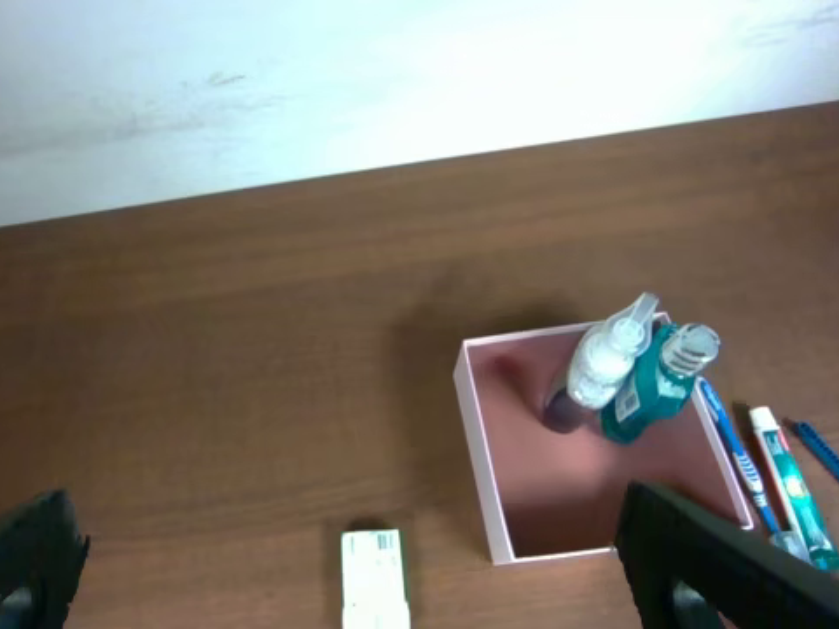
- the teal bottle fingertip range (cm): 43.1
